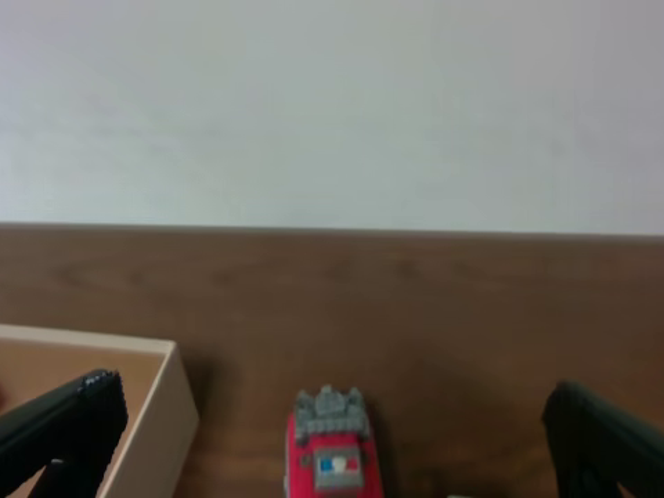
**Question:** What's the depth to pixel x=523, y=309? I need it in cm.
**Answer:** around 51.0 centimetres

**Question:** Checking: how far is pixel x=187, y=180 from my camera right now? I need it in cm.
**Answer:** around 58.0 centimetres

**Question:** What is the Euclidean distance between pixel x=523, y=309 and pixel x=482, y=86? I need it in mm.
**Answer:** around 255 millimetres

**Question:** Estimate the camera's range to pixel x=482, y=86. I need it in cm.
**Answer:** around 49.9 centimetres

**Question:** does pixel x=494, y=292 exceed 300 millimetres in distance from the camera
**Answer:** yes

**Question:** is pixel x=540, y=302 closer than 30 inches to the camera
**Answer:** yes

